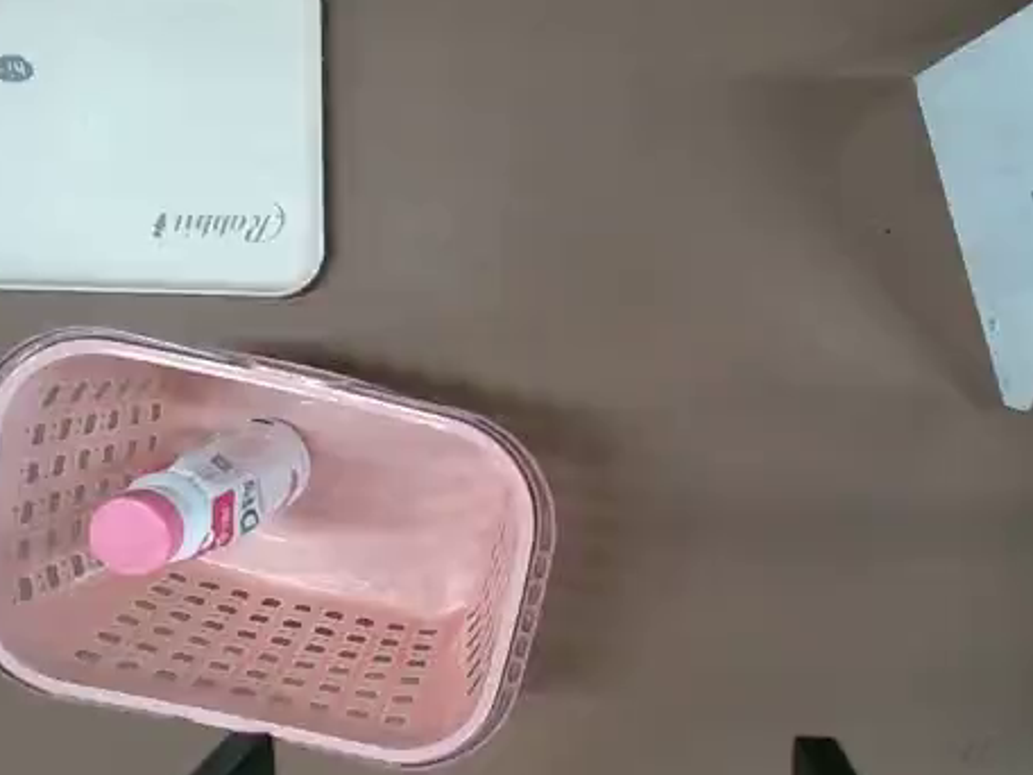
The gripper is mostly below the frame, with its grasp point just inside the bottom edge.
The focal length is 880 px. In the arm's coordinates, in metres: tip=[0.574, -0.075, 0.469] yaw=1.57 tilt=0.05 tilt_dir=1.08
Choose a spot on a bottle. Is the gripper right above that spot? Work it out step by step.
Bottle: at (186, 508)
Where the gripper would land: (554, 434)
Offset right in the image ≈ -0.180 m
Offset up in the image ≈ -0.012 m
Image right, in the arm's axes = (cos(yaw), sin(yaw)) = (cos(1.57), sin(1.57)) = (0.001, 1.000)
Image up, in the arm's axes = (-sin(yaw), cos(yaw)) = (-1.000, 0.001)
Move = offset right · image right + offset up · image up = -0.180 · (0.001, 1.000) + (-0.012) · (-1.000, 0.001) = (0.012, -0.180) m
New position = tip + move = (0.574, -0.075) + (0.012, -0.180) = (0.586, -0.255) m
Length of the move = √(0.012² + (-0.180)²) = 0.180 m
Lined up (within 0.02 m)? 0.180 ≥ 0.02, so no
